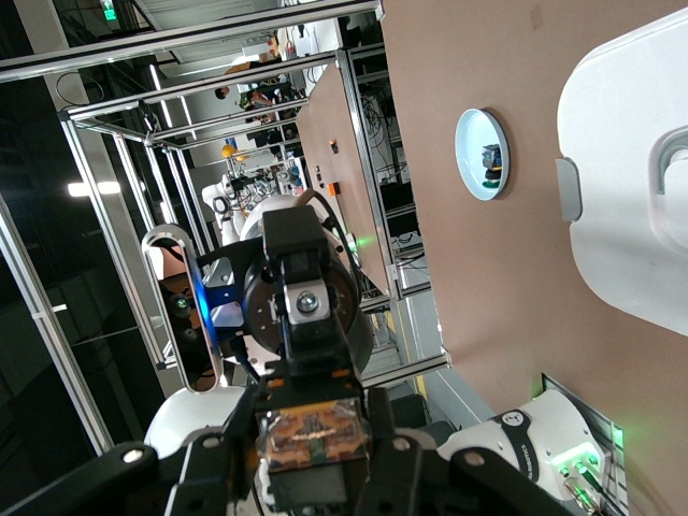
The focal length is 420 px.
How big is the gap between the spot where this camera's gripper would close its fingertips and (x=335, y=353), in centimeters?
2.4

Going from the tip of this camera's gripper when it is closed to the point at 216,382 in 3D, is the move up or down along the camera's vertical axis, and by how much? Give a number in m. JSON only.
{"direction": "down", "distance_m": 0.021}

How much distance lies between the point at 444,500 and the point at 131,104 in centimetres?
198.6

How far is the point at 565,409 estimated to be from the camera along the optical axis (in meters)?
0.773

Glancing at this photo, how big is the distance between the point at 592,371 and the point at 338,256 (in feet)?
2.070

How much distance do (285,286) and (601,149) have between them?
330 mm

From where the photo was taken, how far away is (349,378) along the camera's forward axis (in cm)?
16.3

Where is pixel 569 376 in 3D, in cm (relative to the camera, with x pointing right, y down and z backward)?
(42.1, 22.2, -78.2)

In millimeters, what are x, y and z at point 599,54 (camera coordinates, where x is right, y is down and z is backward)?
(210, -171, -343)

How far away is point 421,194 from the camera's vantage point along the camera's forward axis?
50.47 inches

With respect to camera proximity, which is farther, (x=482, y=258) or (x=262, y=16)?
(x=262, y=16)

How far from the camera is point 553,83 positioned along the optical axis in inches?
24.10

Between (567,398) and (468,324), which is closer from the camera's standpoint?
(567,398)

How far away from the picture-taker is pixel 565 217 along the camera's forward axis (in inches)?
17.08

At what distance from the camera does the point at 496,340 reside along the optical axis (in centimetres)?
105.0

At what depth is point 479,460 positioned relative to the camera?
10.6cm

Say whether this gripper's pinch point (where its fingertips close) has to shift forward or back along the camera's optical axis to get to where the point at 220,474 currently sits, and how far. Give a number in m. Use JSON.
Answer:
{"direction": "back", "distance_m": 0.061}

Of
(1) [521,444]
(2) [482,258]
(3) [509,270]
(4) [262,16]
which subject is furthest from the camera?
(4) [262,16]

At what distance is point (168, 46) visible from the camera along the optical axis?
1090 mm

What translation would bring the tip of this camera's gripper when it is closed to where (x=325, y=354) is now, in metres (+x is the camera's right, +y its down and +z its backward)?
(0.002, -0.020, -0.009)

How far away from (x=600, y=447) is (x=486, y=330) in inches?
15.61

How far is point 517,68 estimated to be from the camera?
26.73 inches

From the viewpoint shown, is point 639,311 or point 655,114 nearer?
point 655,114

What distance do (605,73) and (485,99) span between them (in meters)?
0.488

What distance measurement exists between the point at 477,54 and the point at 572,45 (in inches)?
9.94

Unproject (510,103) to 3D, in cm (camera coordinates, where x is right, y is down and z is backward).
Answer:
(28.8, -27.5, -72.8)

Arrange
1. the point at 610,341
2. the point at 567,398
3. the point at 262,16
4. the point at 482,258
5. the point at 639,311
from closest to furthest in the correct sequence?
1. the point at 639,311
2. the point at 610,341
3. the point at 567,398
4. the point at 482,258
5. the point at 262,16
